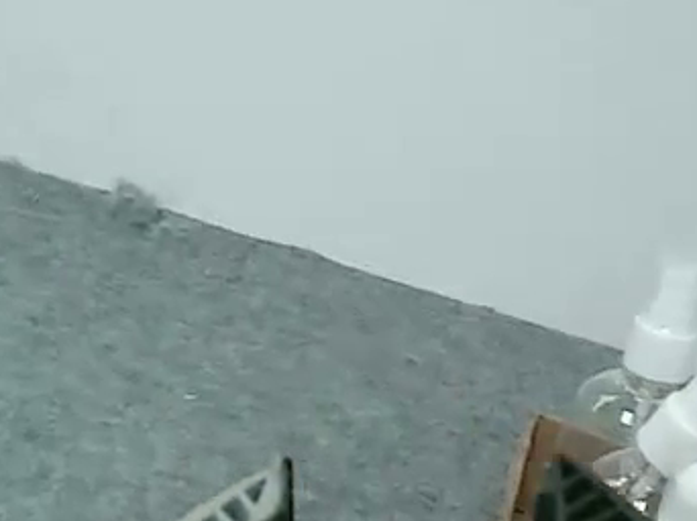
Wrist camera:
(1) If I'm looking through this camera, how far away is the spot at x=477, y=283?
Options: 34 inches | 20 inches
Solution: 20 inches
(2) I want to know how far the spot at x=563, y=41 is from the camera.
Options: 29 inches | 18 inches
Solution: 18 inches
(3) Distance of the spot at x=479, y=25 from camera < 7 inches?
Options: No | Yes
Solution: No
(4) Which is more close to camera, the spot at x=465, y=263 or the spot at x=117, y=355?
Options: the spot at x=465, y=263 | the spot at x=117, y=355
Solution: the spot at x=117, y=355
